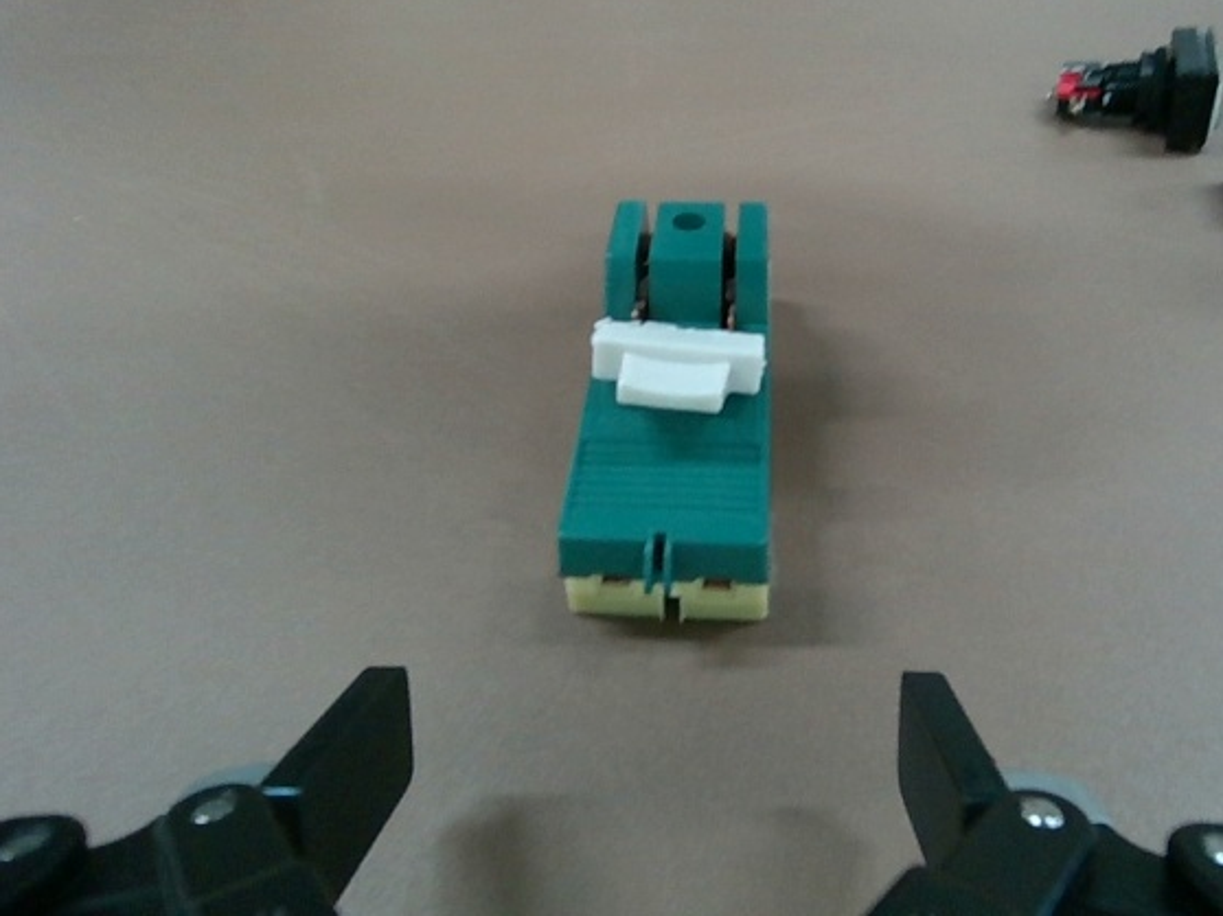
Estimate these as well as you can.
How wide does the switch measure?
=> It's about 4.3cm across.
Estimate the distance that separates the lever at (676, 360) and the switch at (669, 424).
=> Straight line: 1.5cm.
